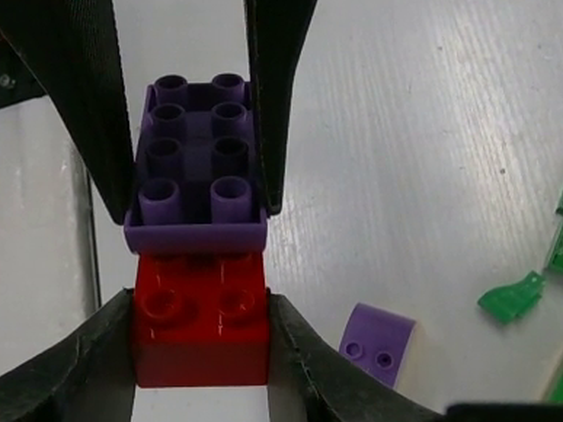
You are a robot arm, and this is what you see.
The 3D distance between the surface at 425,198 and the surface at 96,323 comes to 27.6 cm.
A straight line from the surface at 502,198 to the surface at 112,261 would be 26.5 cm long.
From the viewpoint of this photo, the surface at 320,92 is 39.2 cm away.
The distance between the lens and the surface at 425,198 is 35.9 cm.
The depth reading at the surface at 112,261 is 41.2 cm.
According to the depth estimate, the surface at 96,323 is 11.5 cm from the camera.
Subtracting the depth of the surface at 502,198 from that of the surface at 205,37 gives 7.9 cm.
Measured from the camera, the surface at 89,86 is 10.4 cm away.
